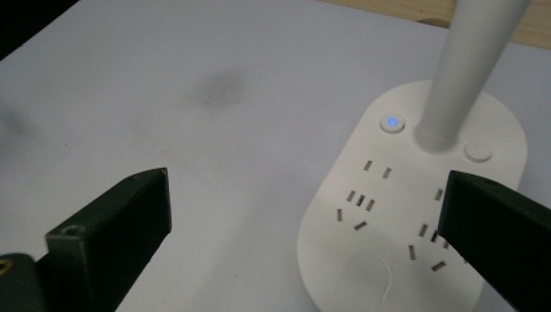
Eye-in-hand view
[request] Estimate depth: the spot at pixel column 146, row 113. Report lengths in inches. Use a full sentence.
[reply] Along the camera's viewing axis, the spot at pixel column 146, row 113 is 12.0 in out.
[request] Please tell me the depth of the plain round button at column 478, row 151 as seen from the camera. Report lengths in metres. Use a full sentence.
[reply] The plain round button at column 478, row 151 has a depth from the camera of 0.164 m.
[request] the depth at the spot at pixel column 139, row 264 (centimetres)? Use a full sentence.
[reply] In this image, the depth of the spot at pixel column 139, row 264 is roughly 7.4 cm.
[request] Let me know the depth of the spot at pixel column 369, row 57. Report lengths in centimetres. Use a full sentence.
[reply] The spot at pixel column 369, row 57 has a depth from the camera of 25.7 cm.
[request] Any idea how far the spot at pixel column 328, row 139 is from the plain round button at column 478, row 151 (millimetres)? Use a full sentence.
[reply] A straight line from the spot at pixel column 328, row 139 to the plain round button at column 478, row 151 would be 101 mm long.
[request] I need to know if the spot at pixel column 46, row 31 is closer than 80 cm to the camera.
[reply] Yep
